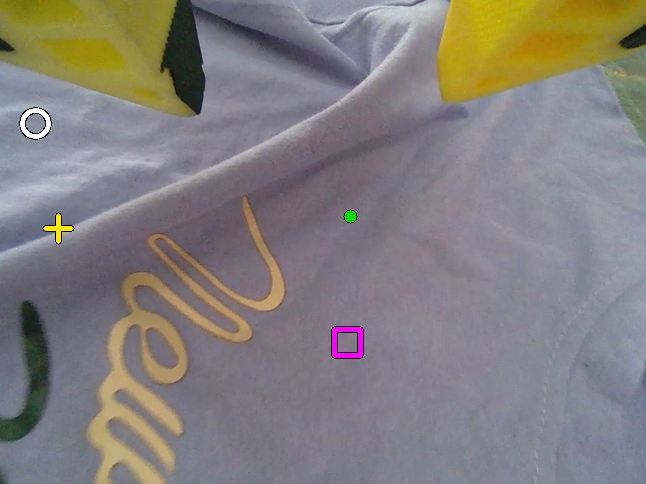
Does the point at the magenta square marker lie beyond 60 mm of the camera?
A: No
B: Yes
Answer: B
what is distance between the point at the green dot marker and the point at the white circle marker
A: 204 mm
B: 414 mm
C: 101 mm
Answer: C
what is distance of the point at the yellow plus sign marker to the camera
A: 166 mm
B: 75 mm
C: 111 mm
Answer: C
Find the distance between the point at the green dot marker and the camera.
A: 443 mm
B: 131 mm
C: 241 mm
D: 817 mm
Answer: B
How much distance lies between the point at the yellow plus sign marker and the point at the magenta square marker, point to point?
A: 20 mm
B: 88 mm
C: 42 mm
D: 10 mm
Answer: B
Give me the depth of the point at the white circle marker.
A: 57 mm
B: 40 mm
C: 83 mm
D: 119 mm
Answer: D
